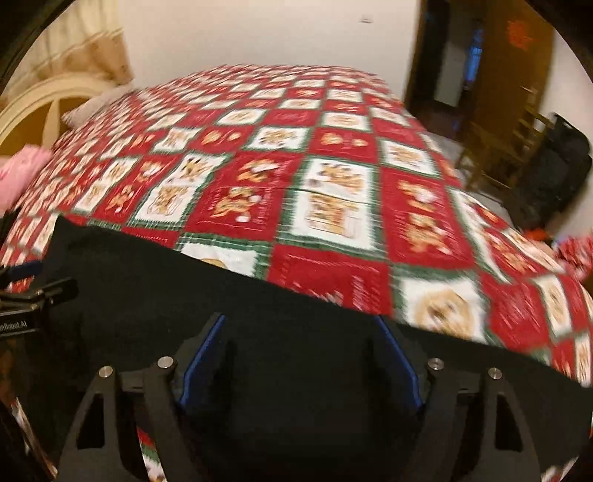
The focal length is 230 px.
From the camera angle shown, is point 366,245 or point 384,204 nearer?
point 366,245

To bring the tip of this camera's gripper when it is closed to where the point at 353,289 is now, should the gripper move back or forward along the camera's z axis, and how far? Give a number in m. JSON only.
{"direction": "forward", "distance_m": 0.040}

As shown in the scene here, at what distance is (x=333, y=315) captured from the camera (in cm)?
15.5

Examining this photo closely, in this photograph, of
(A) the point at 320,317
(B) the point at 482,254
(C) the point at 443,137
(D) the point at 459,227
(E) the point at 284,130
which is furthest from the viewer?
(C) the point at 443,137

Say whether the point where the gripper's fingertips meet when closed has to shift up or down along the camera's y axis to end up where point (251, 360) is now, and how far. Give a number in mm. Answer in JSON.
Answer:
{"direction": "down", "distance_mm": 32}

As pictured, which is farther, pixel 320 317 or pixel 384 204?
pixel 384 204

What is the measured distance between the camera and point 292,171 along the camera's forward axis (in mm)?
256

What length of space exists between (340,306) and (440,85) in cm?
412.8

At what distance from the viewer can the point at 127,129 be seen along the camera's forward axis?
414mm

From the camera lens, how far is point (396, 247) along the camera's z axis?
194 millimetres

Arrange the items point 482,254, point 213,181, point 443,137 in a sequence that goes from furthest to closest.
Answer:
point 443,137 > point 213,181 > point 482,254

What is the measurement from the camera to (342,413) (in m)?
0.110

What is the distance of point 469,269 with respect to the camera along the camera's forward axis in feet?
0.560

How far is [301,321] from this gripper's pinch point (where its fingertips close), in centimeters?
2.5

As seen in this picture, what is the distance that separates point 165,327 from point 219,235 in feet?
0.316

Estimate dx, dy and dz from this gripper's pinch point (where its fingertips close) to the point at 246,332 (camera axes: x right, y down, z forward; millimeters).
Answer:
(-37, 17, 18)

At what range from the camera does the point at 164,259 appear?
0.601 ft

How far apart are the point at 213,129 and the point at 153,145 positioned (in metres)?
0.123

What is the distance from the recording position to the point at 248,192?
235mm

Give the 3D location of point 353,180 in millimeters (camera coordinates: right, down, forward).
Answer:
(64, -87, 250)

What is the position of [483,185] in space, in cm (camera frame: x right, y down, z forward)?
(145.6, -55.0, 129.9)

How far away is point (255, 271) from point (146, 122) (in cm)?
56.4

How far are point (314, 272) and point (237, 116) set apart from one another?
14.74 inches

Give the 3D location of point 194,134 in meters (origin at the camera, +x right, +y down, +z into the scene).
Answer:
(-0.187, -0.218, 0.336)

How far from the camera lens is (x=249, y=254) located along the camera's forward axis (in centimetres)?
18.8

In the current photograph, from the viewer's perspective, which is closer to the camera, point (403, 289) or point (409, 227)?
point (403, 289)

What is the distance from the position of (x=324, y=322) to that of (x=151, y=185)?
0.929 feet
